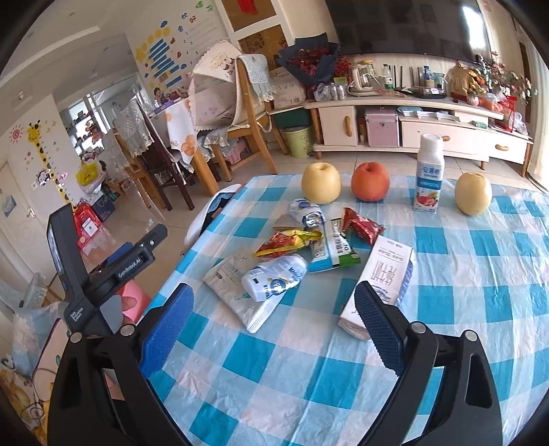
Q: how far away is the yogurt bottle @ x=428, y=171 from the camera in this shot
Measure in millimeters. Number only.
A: 265
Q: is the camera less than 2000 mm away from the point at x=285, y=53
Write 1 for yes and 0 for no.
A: 1
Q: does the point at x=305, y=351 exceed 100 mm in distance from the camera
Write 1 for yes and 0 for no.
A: 1
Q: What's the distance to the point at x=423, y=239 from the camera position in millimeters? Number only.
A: 278
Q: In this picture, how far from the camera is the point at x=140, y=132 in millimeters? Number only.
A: 1034
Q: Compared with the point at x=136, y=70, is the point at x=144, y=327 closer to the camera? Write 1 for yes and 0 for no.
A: 1
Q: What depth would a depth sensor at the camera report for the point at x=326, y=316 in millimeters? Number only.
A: 247
